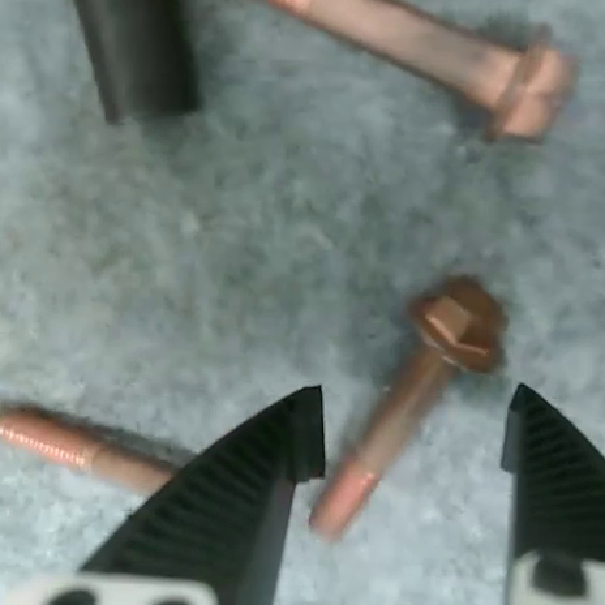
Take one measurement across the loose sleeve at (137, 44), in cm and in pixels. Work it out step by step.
Physical size ≈ 1.8 cm
Edges: (89, 55), (186, 33)
Apparent size = √((186 - 89)² + (55 - 33)²) = 99 px
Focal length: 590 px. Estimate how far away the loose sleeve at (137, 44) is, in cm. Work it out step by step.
Distance = focal length · physical size / apparent size = 590 · 1.8 / 99 = 10.7 cm
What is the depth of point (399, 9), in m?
0.098
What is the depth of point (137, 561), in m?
0.078
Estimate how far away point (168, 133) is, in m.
0.124
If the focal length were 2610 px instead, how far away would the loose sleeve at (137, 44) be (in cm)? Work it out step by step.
Distance = focal length · physical size / apparent size = 2610 · 1.8 / 99 = 47.5 cm
